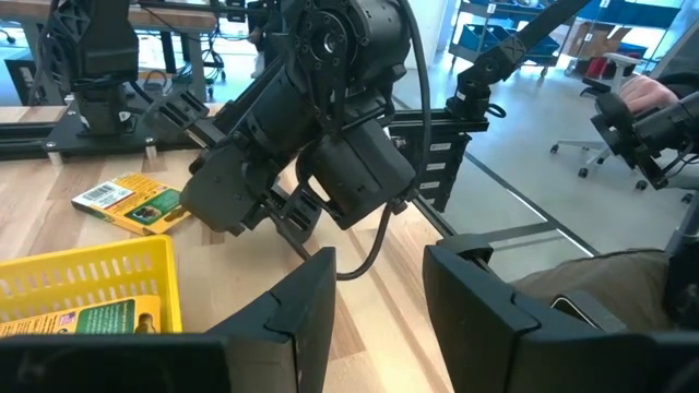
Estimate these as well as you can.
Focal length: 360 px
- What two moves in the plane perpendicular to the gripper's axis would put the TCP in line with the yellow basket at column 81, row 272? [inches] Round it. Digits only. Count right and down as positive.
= -8, 3
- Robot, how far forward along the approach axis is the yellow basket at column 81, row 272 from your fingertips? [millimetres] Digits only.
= 123
